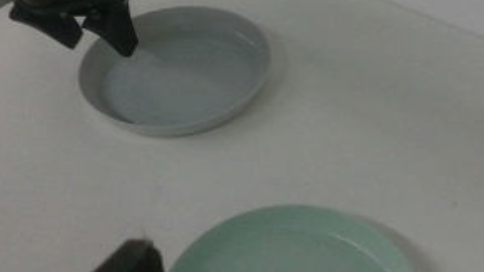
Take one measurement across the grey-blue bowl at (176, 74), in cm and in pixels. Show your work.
True size: about 18.1 cm
Opposite edges: (79, 72), (267, 72)
Apparent size = 267 - 79 = 188 px
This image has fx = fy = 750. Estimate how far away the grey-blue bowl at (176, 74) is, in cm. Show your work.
Distance from the camera = focal length * true size / apparent size = 750 * 18.1 / 188 = 72.2 cm
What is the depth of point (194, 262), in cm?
54.8
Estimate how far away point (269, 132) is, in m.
0.667
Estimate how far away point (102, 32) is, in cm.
68.7
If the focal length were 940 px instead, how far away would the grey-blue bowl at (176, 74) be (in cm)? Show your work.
Distance from the camera = focal length * true size / apparent size = 940 * 18.1 / 188 = 90.5 cm
